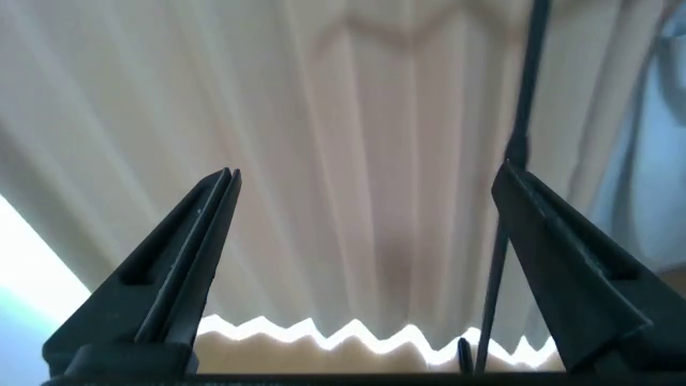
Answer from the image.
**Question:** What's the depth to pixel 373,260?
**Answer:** 88cm.

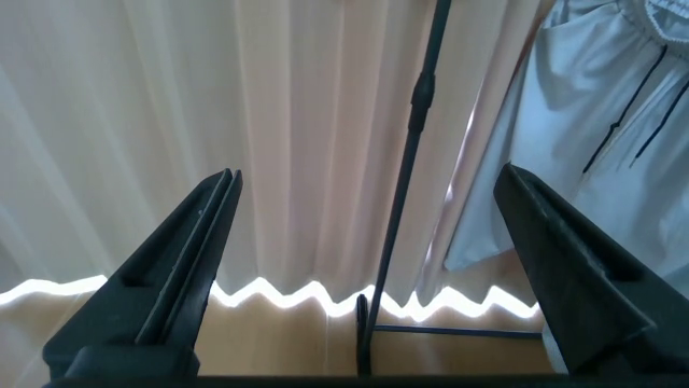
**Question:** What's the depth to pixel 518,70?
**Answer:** 68cm.

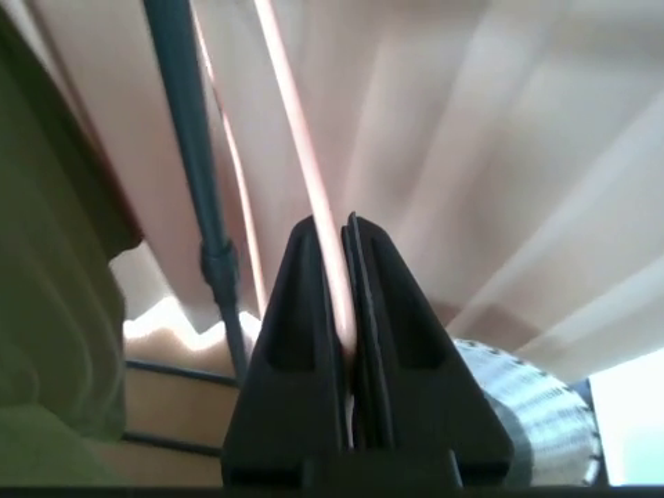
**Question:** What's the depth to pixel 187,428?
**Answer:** 97cm.

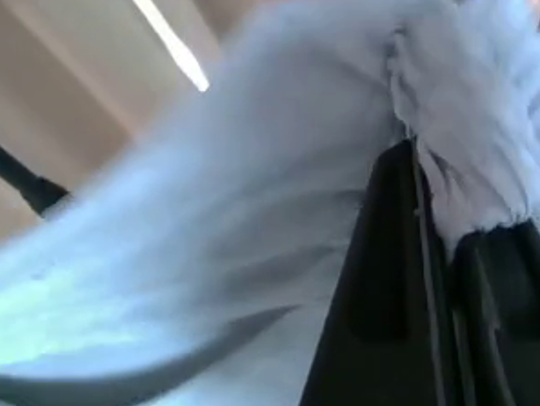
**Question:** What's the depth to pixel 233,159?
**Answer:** 15cm.

